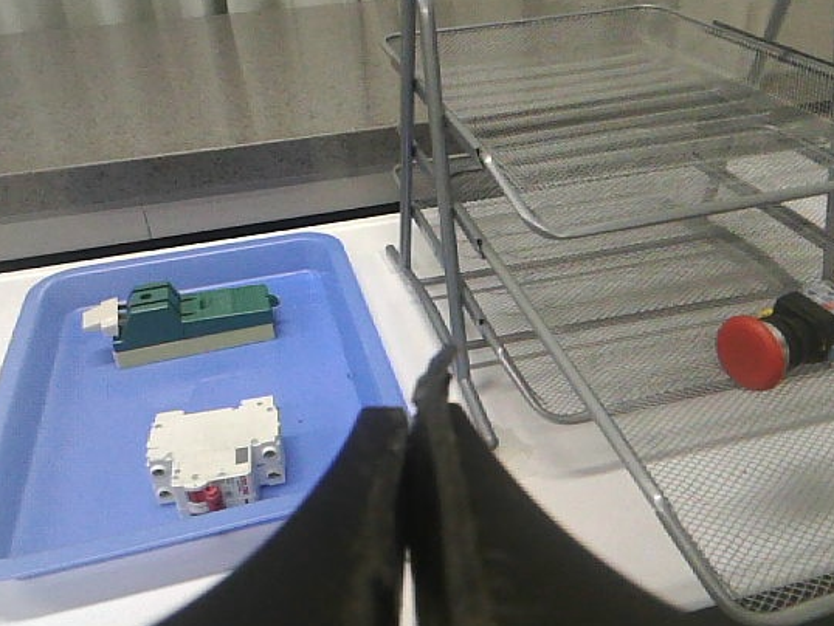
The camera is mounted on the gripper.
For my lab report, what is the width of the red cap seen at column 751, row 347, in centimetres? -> 3.7
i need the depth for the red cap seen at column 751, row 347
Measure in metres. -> 0.366
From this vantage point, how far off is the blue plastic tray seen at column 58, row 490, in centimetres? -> 47.2
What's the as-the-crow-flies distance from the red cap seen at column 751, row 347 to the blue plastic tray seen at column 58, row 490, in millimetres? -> 406
